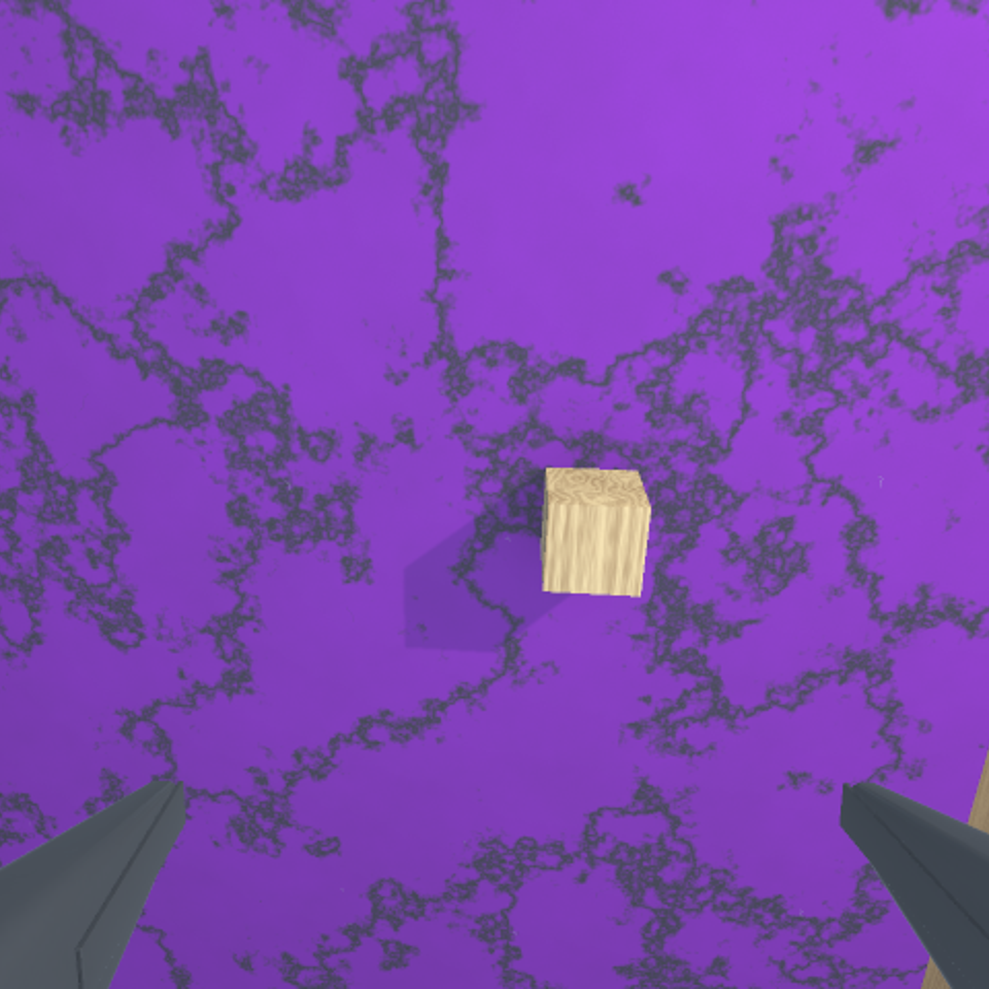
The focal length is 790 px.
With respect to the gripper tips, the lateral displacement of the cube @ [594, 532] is 5 cm right.
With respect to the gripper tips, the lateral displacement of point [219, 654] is 13 cm left.
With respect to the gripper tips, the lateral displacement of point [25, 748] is 25 cm left.
